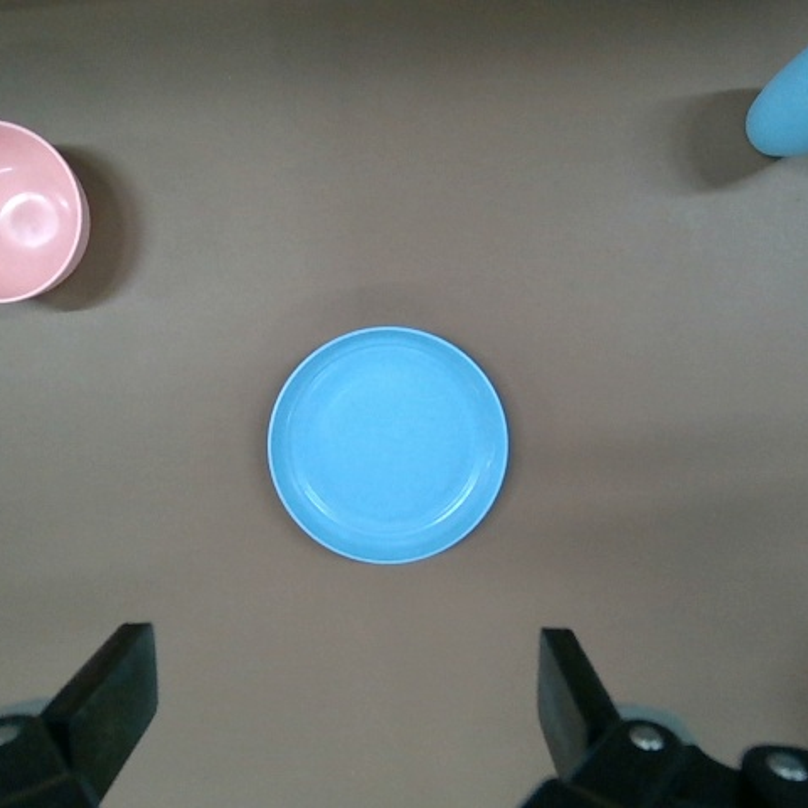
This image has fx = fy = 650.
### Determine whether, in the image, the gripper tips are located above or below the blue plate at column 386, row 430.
below

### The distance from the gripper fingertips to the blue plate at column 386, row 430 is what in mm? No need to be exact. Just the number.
393

